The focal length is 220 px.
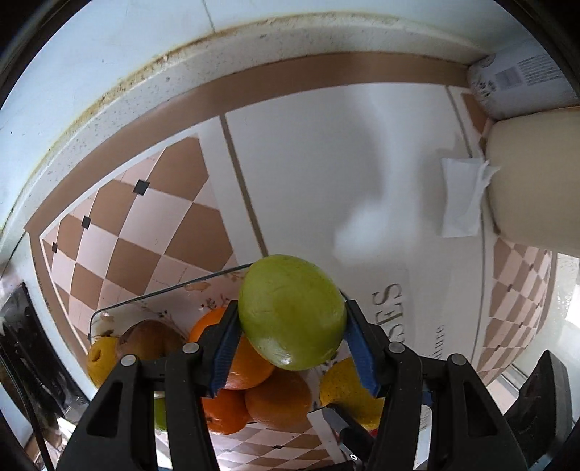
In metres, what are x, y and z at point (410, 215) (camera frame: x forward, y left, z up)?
(0.167, -0.100, 0.026)

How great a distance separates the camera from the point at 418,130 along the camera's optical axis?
0.15m

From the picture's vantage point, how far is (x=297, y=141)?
0.15 meters

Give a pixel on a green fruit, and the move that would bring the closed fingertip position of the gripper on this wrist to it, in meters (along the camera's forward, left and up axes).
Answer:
(292, 312), offset (-0.044, 0.000, 0.008)

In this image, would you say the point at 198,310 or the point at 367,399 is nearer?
the point at 367,399

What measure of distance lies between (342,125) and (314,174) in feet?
0.15

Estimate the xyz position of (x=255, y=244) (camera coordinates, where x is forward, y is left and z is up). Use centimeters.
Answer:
(16.3, 2.7, 0.2)

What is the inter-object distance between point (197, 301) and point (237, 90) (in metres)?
0.17

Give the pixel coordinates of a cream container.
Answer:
[533, 181]

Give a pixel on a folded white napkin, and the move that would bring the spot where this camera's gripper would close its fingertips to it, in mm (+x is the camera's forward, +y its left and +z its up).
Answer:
(462, 198), offset (19, -150, 77)

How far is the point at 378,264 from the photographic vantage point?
0.566ft

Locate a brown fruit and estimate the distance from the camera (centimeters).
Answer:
(150, 339), 12.6 centimeters

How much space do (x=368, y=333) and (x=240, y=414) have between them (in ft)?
0.45

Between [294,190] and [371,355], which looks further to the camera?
[294,190]

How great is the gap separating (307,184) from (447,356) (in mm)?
265

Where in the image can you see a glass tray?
(170,290)

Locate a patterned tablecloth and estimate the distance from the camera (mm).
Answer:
[326, 174], 156 mm

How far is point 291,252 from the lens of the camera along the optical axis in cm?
16.6

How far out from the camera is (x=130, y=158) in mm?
141

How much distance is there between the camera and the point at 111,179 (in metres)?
0.14

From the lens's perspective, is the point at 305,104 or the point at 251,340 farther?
the point at 305,104

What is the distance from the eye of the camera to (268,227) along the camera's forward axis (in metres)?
0.16

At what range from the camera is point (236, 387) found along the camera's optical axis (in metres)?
0.13
